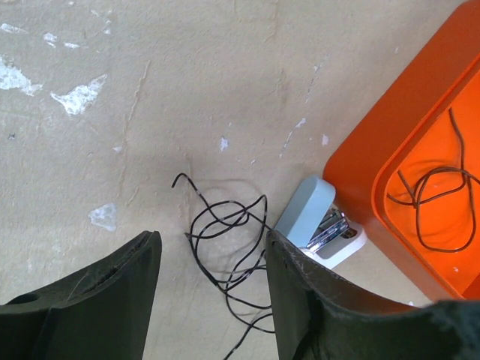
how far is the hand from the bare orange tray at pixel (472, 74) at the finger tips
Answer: From the end effector fingertips to the bare orange tray it is 16.7cm.
